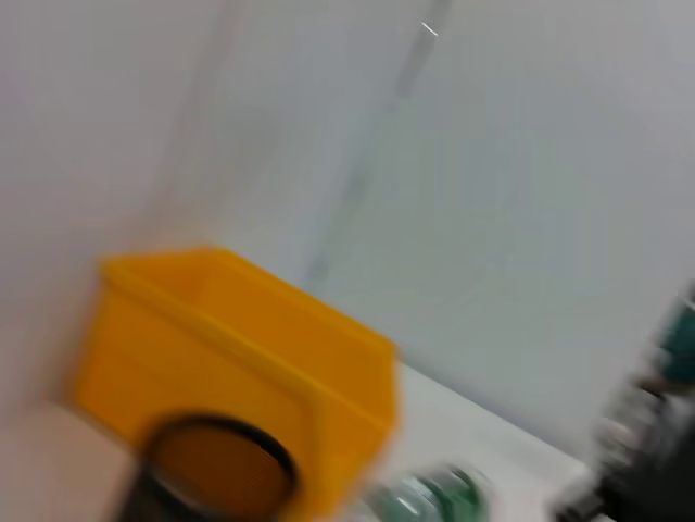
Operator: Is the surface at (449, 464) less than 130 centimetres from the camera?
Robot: Yes
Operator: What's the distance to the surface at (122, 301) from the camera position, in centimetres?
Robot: Around 45 centimetres.
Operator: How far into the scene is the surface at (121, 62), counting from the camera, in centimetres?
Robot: Maybe 37 centimetres.
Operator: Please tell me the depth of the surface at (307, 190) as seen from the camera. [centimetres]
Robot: Around 70 centimetres.
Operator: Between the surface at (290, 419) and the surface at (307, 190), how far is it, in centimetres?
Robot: I get 35 centimetres.
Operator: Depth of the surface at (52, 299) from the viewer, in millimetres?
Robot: 423 millimetres from the camera.
